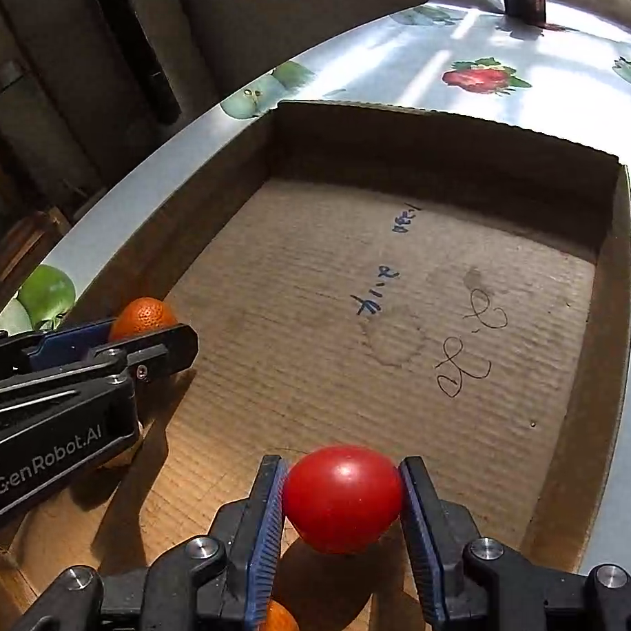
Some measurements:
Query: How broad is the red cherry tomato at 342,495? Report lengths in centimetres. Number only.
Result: 3.1
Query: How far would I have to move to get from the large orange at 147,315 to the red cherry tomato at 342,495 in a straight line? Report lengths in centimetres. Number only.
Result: 10.7
